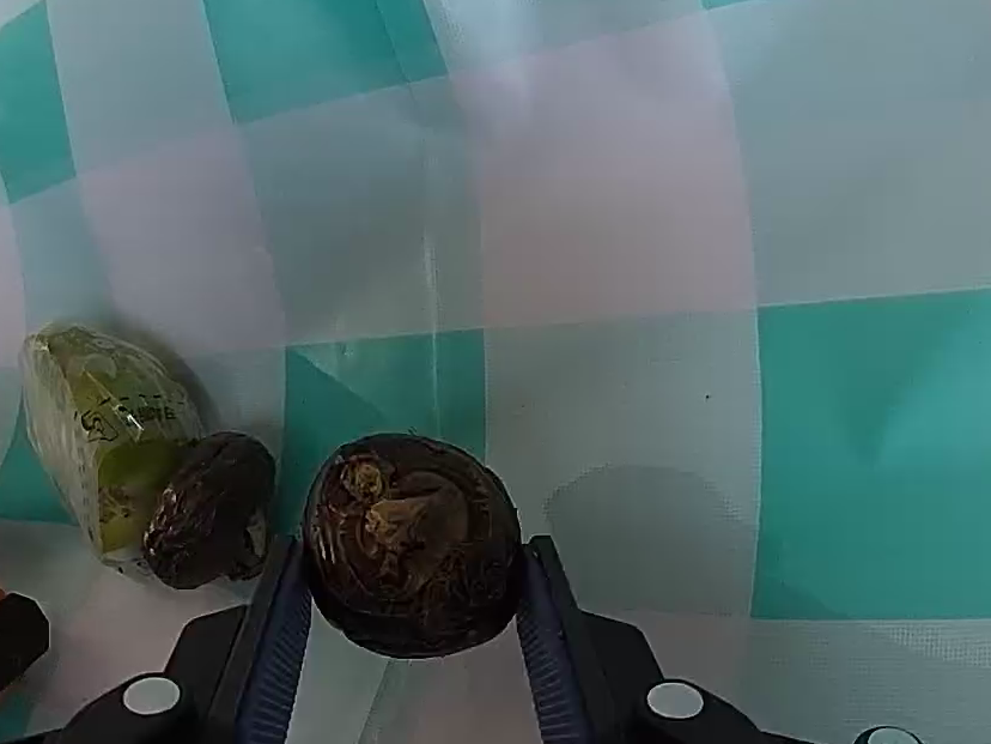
To keep the dark brown wrinkled fruit at x=414, y=549 from colliding with the wrapped fruit at x=109, y=429, which sideways direction in the image should it not be moved, right or left?
Answer:
left
Which way, right or left in the camera's view, would the wrapped fruit at x=109, y=429 move if kicked on the side turned toward the dark brown wrinkled fruit at x=414, y=549?
Answer:
left
